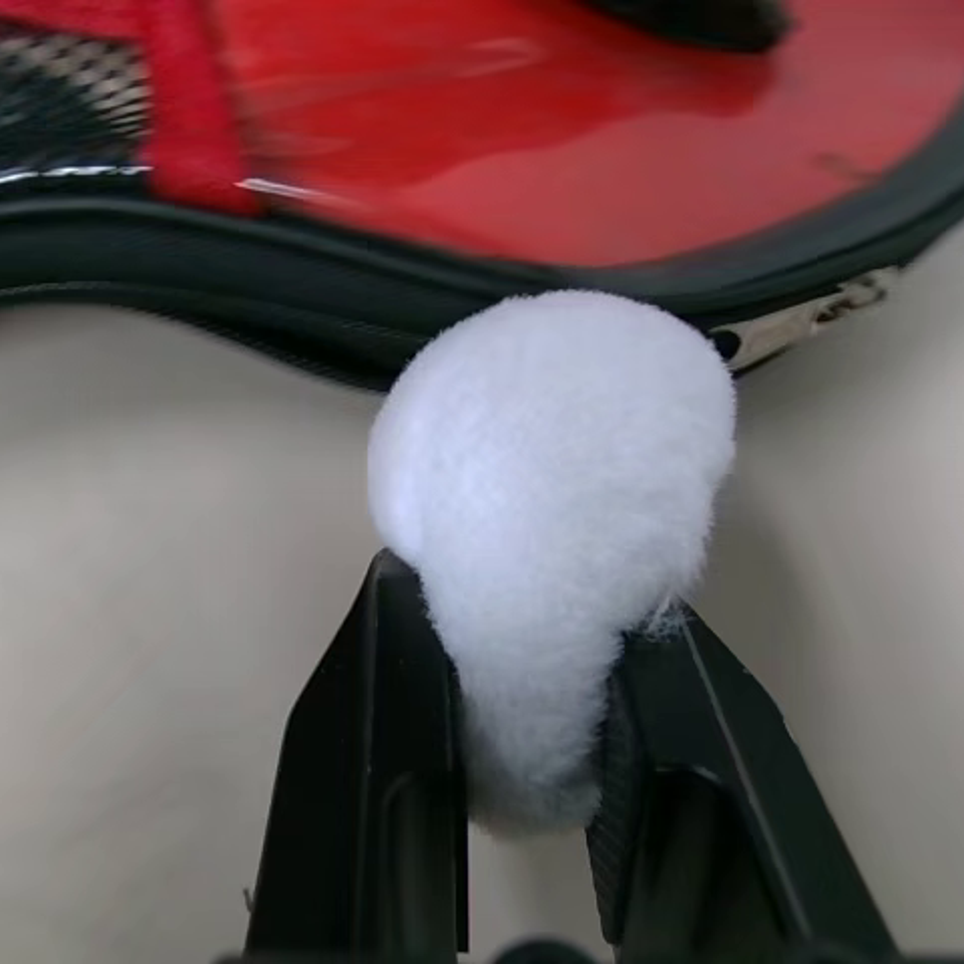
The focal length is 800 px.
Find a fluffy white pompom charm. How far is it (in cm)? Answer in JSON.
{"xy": [555, 440], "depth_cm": 6.8}
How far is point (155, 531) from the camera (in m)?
0.123
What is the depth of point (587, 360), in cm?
7.1
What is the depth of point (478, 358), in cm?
7.4
